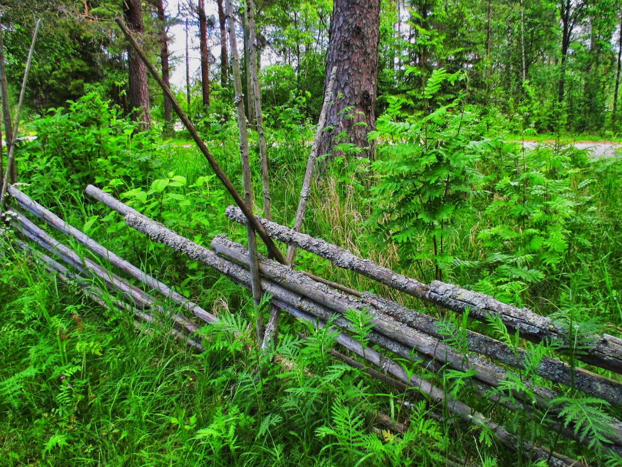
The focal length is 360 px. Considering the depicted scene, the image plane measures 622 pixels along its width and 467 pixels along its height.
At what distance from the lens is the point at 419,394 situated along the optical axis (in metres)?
2.01

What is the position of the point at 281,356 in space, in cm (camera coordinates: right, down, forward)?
(-18, 76, 223)

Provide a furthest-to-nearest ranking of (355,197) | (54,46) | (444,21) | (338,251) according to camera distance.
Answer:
(444,21), (54,46), (355,197), (338,251)

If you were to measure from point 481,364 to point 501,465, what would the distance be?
452 millimetres

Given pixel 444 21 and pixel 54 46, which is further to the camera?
pixel 444 21

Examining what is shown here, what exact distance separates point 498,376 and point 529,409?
6.9 inches

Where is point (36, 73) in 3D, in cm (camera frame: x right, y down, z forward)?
(-916, -534, 1214)

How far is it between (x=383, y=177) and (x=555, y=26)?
89.1 feet

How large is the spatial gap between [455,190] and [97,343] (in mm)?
2589

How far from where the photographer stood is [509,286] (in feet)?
7.47

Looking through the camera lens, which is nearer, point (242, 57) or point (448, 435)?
point (448, 435)

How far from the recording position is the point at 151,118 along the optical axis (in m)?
9.71

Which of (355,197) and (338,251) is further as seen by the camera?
(355,197)

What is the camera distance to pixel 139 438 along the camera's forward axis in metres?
1.98

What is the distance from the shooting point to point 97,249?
3.13 meters

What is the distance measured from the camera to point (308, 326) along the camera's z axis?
212 cm

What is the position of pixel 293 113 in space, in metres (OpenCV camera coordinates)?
(-0.24, -1.63, 4.91)

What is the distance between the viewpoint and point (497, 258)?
2.54 m

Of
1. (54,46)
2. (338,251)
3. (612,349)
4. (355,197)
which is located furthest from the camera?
(54,46)

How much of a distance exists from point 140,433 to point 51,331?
113cm

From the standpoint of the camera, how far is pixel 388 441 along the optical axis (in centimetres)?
180

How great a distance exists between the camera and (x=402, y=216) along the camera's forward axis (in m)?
2.41

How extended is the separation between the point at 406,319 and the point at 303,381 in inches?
25.4
